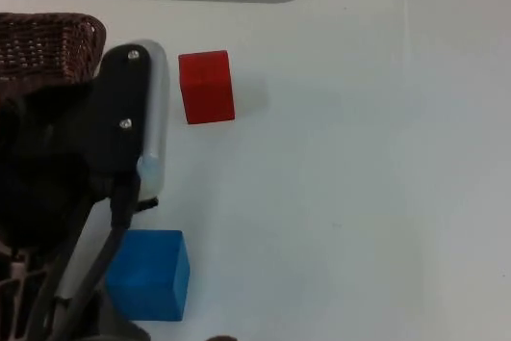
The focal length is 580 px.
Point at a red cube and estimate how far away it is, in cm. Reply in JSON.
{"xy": [207, 86], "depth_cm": 55.0}
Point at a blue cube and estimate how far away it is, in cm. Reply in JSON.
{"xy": [150, 275], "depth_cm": 40.8}
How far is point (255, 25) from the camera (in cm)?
69.4
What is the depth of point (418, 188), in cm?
51.8
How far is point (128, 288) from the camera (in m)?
0.407
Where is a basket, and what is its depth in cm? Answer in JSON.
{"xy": [25, 35], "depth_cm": 59.8}
